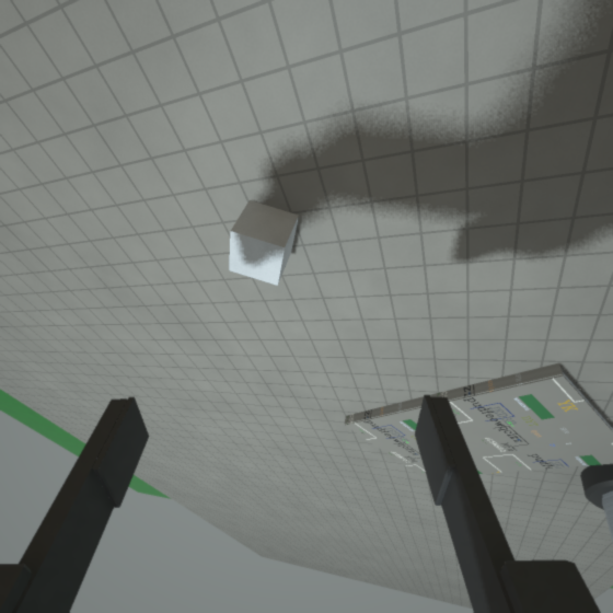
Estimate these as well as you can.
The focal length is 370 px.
- Is the book seen at (x=504, y=424) or is the block seen at (x=262, y=242) the farther one from the camera? Reply in plain English.
- Of the book seen at (x=504, y=424) and the block seen at (x=262, y=242), the one sitting further away is the book.
- How far is the spot at (x=67, y=258) from where the picture was taken? Answer in cm. Reply in plain English.
- In this image, the depth of the spot at (x=67, y=258) is roughly 30.0 cm.
- Camera distance of the spot at (x=34, y=58)? Answer in cm. Reply in plain English.
- From the lens, the spot at (x=34, y=58) is about 18.4 cm away.
- So how far away from us is the spot at (x=195, y=451) in this picture? Answer in cm. Reply in plain English.
- The range from the camera to the spot at (x=195, y=451) is 60.1 cm.
- What's the distance from my viewpoint to the spot at (x=577, y=508)? Answer in cm. Reply in plain English.
- From the lens, the spot at (x=577, y=508) is about 41.7 cm away.
